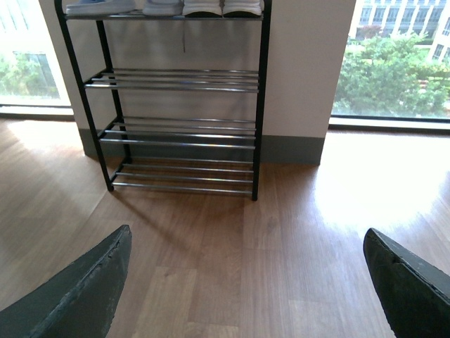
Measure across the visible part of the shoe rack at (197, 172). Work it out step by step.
Real size ~ 52.9 cm
Edge pixels: (81, 100), (264, 100)
Apparent size = 264 - 81 = 183 px
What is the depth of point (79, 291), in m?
0.068
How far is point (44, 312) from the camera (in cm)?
6.0
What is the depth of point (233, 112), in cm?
104.6
